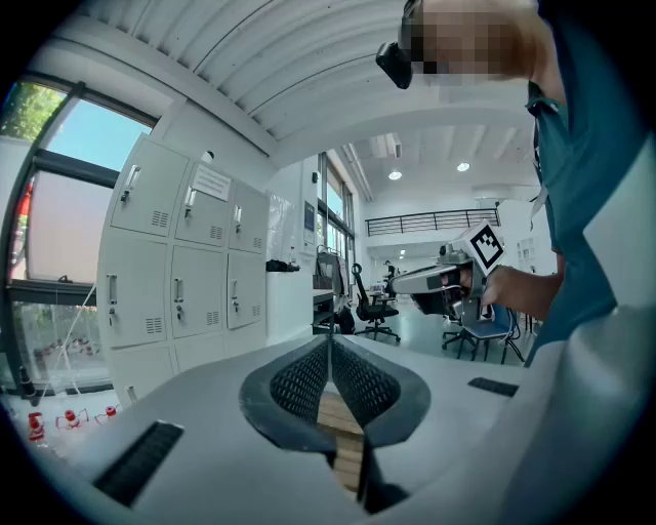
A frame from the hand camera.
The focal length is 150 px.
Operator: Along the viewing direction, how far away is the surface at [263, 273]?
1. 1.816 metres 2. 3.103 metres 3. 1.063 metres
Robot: 3.
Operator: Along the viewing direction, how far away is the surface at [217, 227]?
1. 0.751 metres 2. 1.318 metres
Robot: 1.
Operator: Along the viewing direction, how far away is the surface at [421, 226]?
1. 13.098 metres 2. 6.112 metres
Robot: 2.
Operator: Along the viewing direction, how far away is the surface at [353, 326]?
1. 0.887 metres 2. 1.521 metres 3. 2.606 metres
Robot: 3.
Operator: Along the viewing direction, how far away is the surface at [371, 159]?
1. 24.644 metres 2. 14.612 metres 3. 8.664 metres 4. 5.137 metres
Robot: 4.
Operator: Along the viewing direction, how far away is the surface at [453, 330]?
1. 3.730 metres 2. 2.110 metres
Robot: 2.
